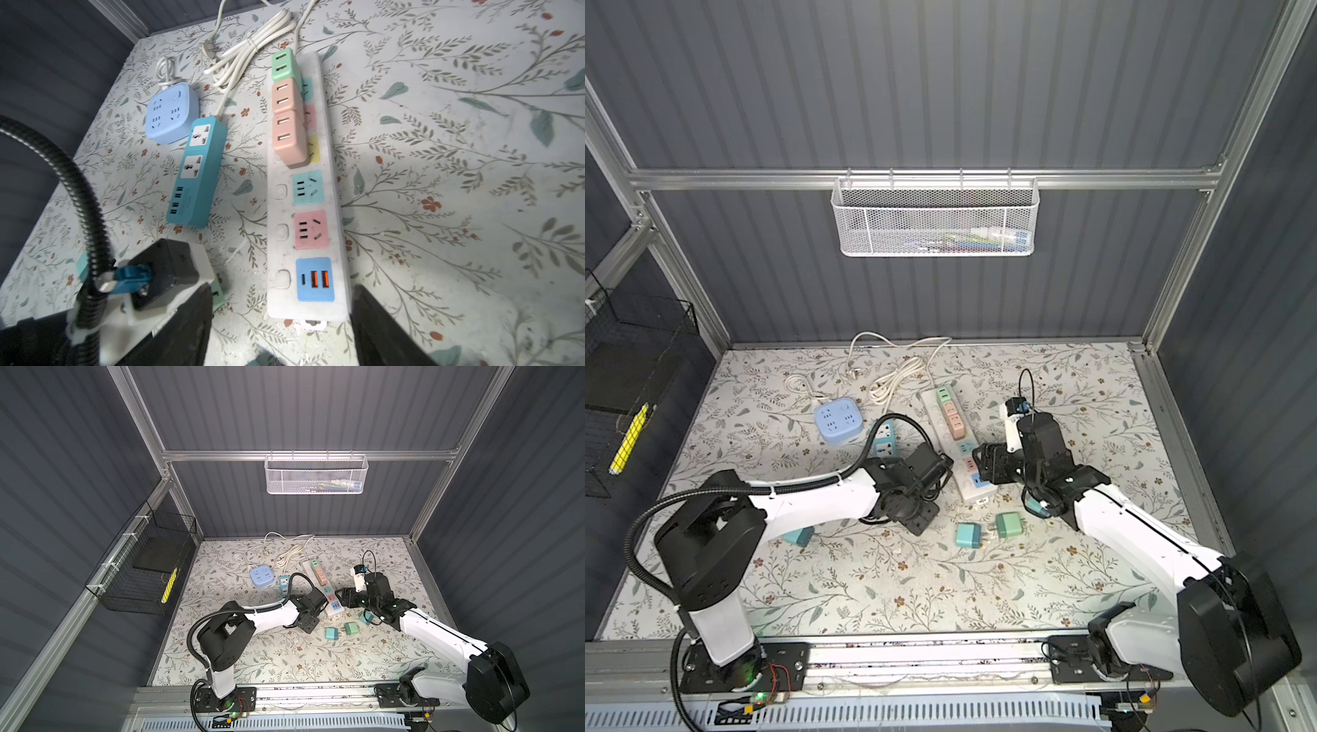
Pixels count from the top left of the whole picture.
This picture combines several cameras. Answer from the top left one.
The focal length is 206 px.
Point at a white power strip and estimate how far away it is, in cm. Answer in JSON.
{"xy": [304, 196], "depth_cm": 21.9}
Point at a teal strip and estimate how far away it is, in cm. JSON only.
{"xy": [200, 171], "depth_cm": 29.2}
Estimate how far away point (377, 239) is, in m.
0.206
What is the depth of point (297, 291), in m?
0.191
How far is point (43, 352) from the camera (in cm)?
12.7
